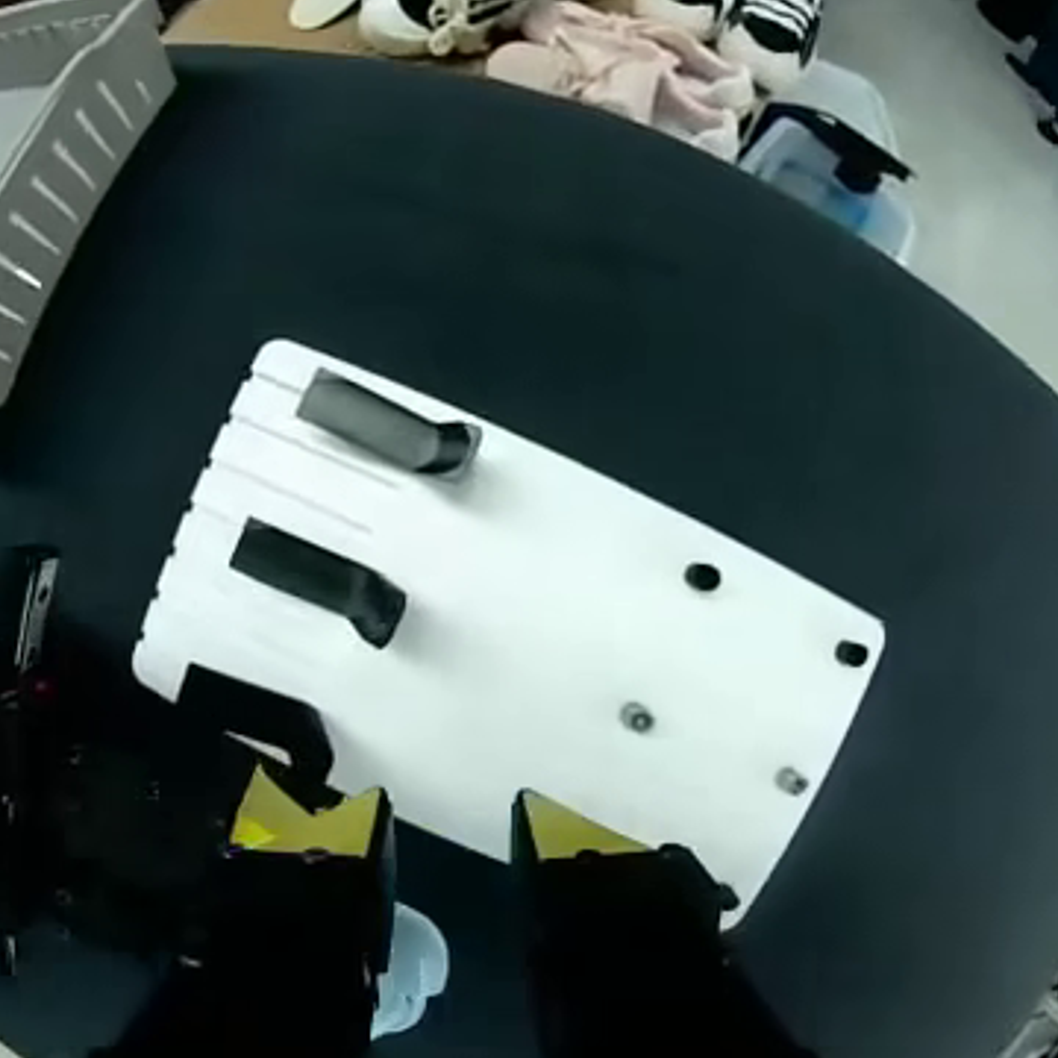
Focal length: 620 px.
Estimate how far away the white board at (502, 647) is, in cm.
24.9
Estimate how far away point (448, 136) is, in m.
0.246
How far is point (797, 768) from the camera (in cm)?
22.9
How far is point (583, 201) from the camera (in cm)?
24.2
